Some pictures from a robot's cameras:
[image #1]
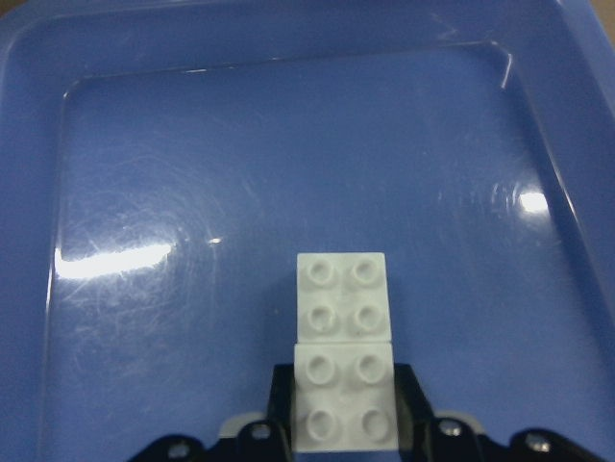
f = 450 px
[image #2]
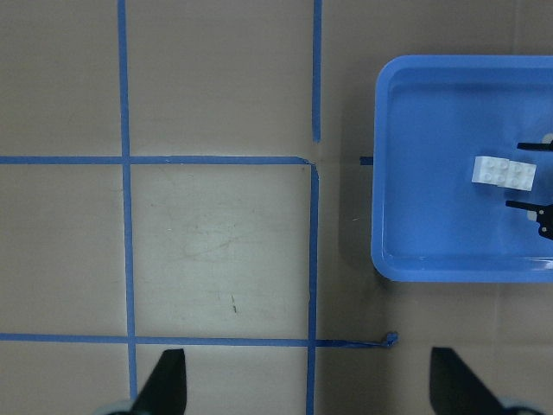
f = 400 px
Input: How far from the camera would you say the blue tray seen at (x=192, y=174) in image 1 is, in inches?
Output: 7.7
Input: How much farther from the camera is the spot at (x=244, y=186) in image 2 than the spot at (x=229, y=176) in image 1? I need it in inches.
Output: 12.5
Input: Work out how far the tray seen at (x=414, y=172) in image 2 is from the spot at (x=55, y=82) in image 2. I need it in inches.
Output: 18.3
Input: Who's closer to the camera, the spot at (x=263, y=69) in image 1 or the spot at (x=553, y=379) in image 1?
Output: spot at (x=553, y=379) in image 1
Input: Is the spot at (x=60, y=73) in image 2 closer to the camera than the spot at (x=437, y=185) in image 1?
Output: no
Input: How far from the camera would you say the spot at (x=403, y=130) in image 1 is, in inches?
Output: 8.1
